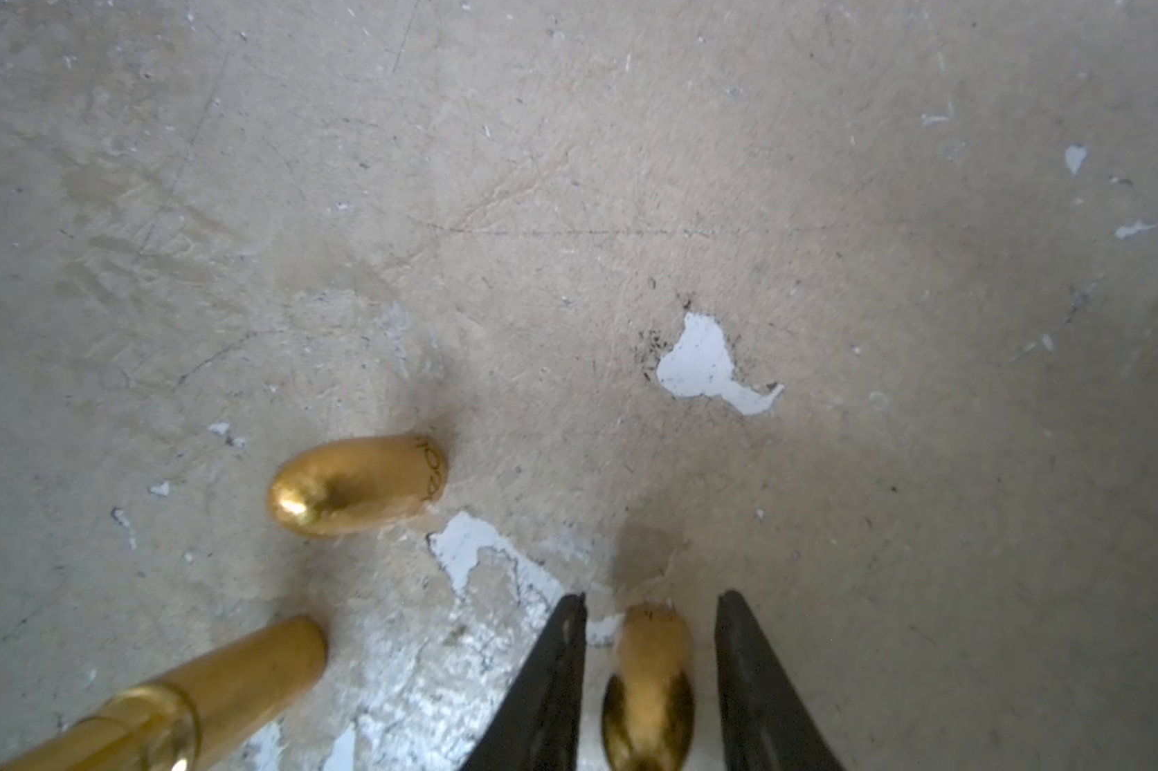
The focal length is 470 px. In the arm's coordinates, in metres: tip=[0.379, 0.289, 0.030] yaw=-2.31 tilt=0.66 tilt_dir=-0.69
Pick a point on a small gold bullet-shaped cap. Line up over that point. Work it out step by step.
Small gold bullet-shaped cap: at (650, 687)
Spot straight below the gripper: (651, 594)
Offset right in the image ≈ 0.001 m
Offset up in the image ≈ -0.007 m
Image right, in the arm's axes = (cos(yaw), sin(yaw)) = (cos(-2.31), sin(-2.31)) = (-0.674, -0.739)
Image up, in the arm's axes = (-sin(yaw), cos(yaw)) = (0.739, -0.674)
Move = offset right × image right + offset up × image up = 0.001 × (-0.674, -0.739) + (-0.007) × (0.739, -0.674) = (-0.006, 0.004) m
Goal = tip + move = (0.379, 0.289) + (-0.006, 0.004) = (0.373, 0.293) m
Length of the move = √((-0.006)² + 0.004²) = 0.007 m
Lined up before the move (within 0.02 m)? 0.007 < 0.02, so yes
